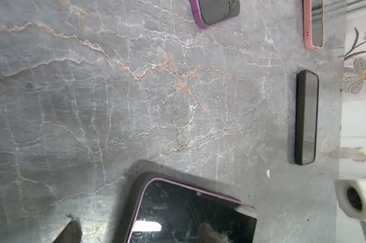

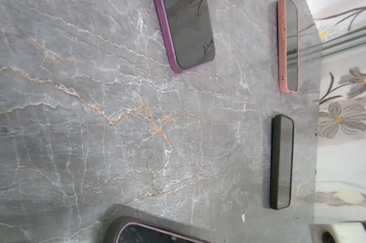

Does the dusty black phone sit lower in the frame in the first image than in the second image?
no

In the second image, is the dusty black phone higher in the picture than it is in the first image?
no

